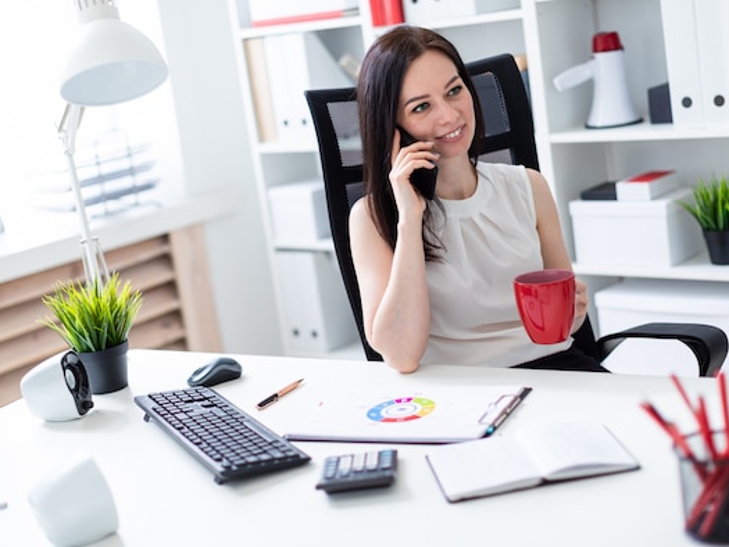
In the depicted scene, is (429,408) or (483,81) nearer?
(429,408)

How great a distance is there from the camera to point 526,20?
2921mm

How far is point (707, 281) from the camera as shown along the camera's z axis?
9.81ft

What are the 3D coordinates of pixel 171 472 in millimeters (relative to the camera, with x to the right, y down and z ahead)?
(-274, 283, 1560)

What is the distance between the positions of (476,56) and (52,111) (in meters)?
1.35

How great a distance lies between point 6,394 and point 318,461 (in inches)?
72.3

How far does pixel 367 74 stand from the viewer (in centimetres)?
200

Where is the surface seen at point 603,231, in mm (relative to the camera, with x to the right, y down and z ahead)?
(653, -116, 2985)

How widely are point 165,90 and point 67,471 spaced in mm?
2324

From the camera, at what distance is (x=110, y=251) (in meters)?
3.34

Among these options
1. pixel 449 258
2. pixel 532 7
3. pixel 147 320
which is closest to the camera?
pixel 449 258

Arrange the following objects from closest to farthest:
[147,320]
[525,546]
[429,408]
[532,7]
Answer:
[525,546], [429,408], [532,7], [147,320]

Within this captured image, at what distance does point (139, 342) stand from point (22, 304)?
418 millimetres

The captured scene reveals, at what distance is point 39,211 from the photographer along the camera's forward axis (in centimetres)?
342

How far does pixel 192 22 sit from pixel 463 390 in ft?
7.47

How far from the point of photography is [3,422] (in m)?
1.91

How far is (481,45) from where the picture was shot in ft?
11.2

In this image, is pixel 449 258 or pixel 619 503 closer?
pixel 619 503

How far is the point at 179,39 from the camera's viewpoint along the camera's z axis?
3549 millimetres

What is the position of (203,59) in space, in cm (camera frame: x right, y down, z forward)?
(-53, -71, 363)

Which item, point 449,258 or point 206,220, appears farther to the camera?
point 206,220

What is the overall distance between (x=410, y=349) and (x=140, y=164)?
1.89 meters

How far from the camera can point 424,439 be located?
151 centimetres
